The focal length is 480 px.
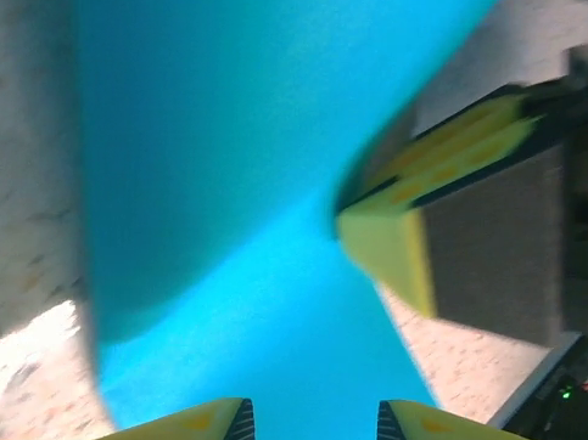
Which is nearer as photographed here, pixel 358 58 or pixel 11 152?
pixel 11 152

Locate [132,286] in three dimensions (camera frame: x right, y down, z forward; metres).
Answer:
(-0.038, 0.016, 0.113)

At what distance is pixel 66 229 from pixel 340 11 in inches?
3.50

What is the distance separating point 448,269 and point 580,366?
403mm

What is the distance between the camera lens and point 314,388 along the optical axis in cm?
17.5

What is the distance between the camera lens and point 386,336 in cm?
19.8

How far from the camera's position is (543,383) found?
1.278 ft

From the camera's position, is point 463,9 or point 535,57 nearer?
point 463,9

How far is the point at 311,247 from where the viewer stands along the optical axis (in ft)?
0.49

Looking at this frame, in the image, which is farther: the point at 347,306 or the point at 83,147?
the point at 347,306

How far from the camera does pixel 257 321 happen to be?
14.5 cm

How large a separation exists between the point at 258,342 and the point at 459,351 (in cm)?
15.2

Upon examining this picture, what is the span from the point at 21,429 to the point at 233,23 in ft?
0.34

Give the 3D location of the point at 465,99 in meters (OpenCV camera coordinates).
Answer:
(0.067, -0.047, 0.183)

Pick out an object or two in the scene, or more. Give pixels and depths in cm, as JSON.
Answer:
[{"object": "paper", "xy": [238, 137], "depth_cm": 12.1}]

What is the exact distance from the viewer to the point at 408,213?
0.12 metres

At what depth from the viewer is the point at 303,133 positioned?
0.14 metres

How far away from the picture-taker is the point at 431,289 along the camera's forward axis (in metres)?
0.13
